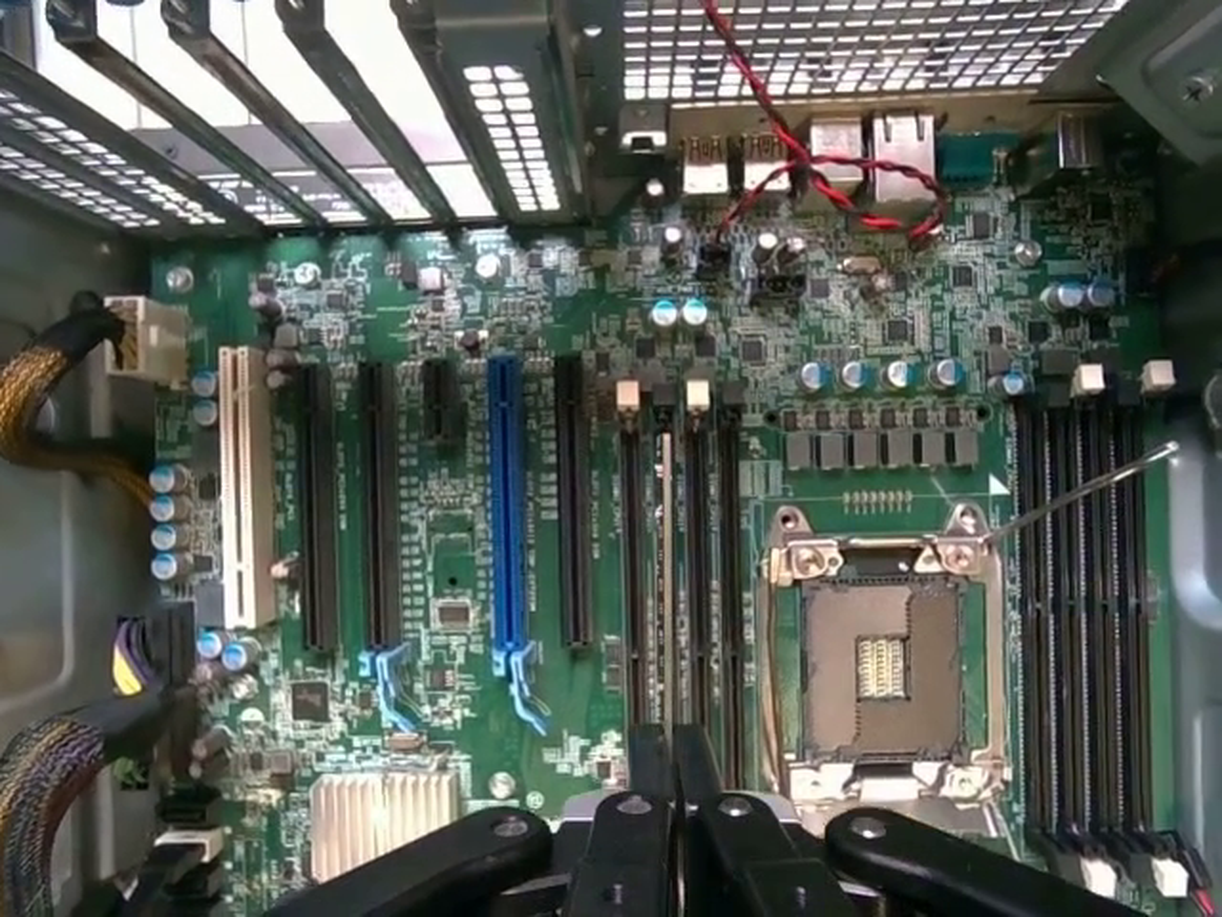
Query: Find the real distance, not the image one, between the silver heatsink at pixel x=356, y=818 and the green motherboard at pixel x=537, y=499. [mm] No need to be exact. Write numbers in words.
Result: one hundred sixteen millimetres
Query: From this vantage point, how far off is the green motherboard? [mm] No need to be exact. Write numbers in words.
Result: two hundred forty-one millimetres
